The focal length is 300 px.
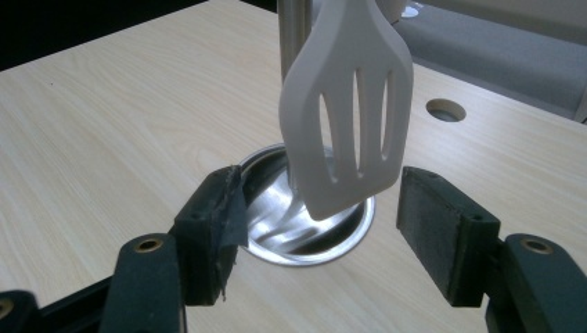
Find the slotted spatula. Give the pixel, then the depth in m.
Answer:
(346, 118), 0.131 m

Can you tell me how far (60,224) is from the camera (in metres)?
0.277

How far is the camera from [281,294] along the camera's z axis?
0.773 feet

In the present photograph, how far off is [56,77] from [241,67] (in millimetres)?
273

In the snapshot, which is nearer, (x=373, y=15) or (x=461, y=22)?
(x=373, y=15)

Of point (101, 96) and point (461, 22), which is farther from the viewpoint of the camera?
point (461, 22)

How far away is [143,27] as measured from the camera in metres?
0.551

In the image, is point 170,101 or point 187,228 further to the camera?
point 170,101

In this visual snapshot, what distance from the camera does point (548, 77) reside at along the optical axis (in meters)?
1.683

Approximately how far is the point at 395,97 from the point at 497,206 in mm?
224

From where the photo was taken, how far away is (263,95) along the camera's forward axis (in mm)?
411

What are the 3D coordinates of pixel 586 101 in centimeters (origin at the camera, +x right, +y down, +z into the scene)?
(142.7, -31.2, 145.8)

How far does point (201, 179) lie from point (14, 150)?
0.738ft

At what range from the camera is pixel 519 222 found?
11.01 inches

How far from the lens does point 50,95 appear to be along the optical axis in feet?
1.350

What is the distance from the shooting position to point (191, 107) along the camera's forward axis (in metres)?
0.392

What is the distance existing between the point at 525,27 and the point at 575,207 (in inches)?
55.64

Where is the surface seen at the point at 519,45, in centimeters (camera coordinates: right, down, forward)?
(146.0, -77.8, 192.1)
